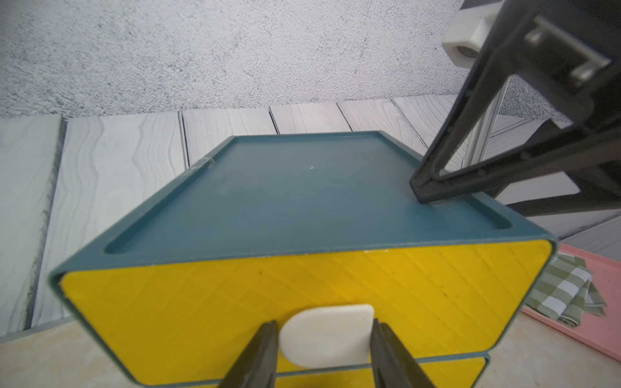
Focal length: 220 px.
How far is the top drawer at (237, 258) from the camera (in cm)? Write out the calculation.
Physical span ≈ 18.5 cm
Opposite edges: (71, 257), (546, 261)
Span in the image = √((546 − 71)² + (261 − 257)²) = 475 px
Depth = focal length × physical span ÷ span in the image = 220 × 18.5 ÷ 475 = 8.6 cm
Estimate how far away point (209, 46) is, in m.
0.30
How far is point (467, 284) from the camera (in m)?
0.09
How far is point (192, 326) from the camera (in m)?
0.09
